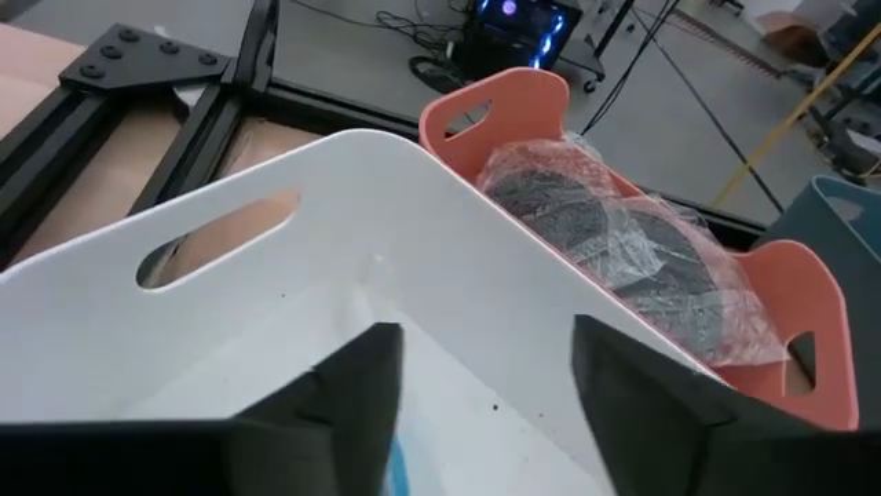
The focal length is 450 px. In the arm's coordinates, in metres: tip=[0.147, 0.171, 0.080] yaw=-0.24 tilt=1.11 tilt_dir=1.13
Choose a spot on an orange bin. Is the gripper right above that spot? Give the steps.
Orange bin: pixel (525, 94)
Where the gripper would land: (378, 447)
Gap right in the image ≈ 0.048 m
Gap up in the image ≈ 0.182 m
Image right, in the arm's axes = (cos(yaw), sin(yaw)) = (cos(-0.24), sin(-0.24)) = (0.971, -0.238)
Image up, in the arm's axes = (-sin(yaw), cos(yaw)) = (0.238, 0.971)
Move = gap right · image right + gap up · image up = 0.048 · (0.971, -0.238) + 0.182 · (0.238, 0.971) = (0.090, 0.165) m
New position = tip + move = (0.147, 0.171) + (0.090, 0.165) = (0.237, 0.336) m
Distance to move = √(0.090² + 0.165²) = 0.188 m
Lined up (within 0.02 m)? 0.188 ≥ 0.02, so no
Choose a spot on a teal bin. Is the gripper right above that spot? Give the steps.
Teal bin: pixel (830, 219)
Where the gripper would land: (378, 447)
Gap right in the image ≈ 0.261 m
Gap up in the image ≈ 0.147 m
Image right, in the arm's axes = (cos(yaw), sin(yaw)) = (cos(-0.24), sin(-0.24)) = (0.971, -0.238)
Image up, in the arm's axes = (-sin(yaw), cos(yaw)) = (0.238, 0.971)
Move = gap right · image right + gap up · image up = 0.261 · (0.971, -0.238) + 0.147 · (0.238, 0.971) = (0.288, 0.081) m
New position = tip + move = (0.147, 0.171) + (0.288, 0.081) = (0.435, 0.252) m
Distance to move = √(0.288² + 0.081²) = 0.299 m
Lined up (within 0.02 m)? 0.299 ≥ 0.02, so no
